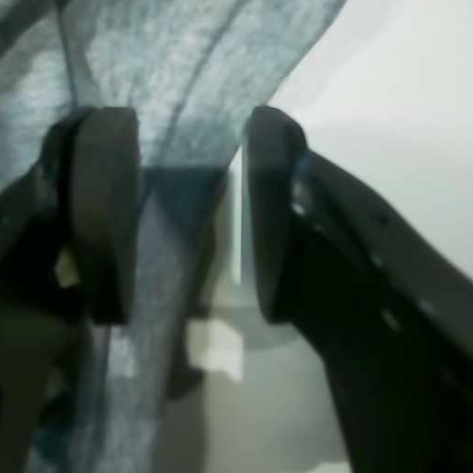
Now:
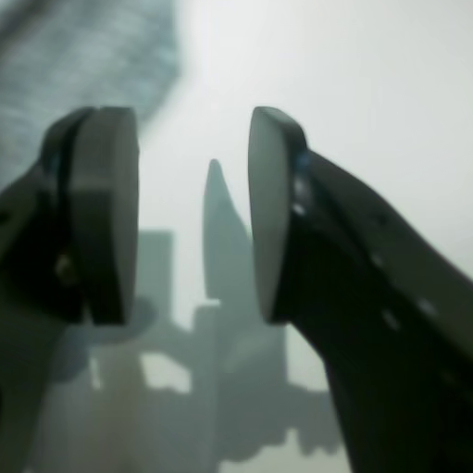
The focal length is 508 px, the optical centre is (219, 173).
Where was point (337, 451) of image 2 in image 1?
out of view
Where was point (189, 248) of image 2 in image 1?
hidden
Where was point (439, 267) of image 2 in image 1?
on the gripper
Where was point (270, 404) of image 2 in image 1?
hidden
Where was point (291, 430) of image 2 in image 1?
hidden
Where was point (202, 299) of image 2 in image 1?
hidden
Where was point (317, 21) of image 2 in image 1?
out of view
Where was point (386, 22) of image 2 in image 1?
out of view
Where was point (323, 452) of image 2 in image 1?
out of view
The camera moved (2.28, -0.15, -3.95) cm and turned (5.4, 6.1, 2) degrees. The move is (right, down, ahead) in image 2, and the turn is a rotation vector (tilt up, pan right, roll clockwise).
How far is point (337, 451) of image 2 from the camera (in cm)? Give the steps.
In image 1: out of view, so can't triangulate
Estimated depth ≈ 18.3 cm
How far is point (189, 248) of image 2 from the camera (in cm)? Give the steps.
In image 1: hidden, so can't triangulate
Estimated depth ≈ 16.7 cm
